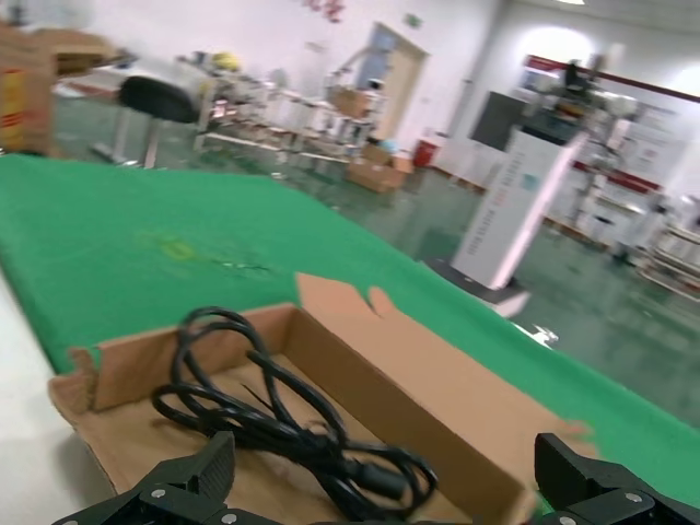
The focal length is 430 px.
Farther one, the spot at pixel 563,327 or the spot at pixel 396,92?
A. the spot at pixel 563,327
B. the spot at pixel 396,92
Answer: B. the spot at pixel 396,92
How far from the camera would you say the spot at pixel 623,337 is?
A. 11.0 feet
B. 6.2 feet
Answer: A. 11.0 feet
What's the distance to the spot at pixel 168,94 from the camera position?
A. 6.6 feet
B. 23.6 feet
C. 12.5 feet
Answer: A. 6.6 feet
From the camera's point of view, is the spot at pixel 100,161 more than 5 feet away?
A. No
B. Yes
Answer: B. Yes
